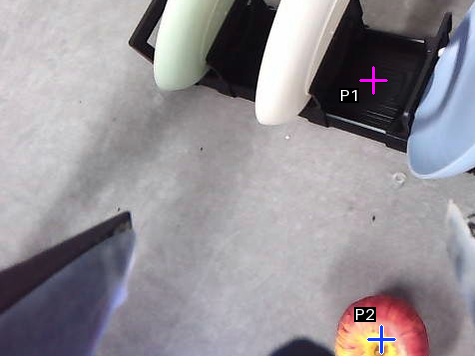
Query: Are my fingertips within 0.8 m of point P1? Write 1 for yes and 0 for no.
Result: 1
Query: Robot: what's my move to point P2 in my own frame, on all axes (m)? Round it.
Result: Expressed in the hand's own frame, the displacement to point P2 is 0.06 m to the right, 0.18 m down and 0.14 m forward.
